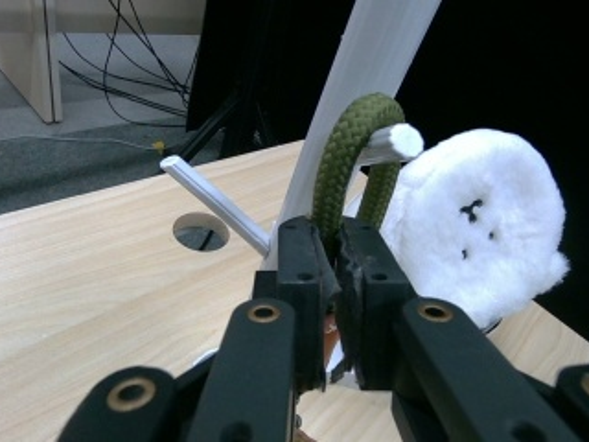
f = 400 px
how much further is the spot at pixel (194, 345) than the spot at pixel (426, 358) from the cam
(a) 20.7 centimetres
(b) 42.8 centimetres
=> (a)
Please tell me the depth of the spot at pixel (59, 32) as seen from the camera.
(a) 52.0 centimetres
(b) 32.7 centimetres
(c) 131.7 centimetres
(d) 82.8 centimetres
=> (c)
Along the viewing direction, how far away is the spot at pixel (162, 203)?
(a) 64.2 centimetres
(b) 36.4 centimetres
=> (b)
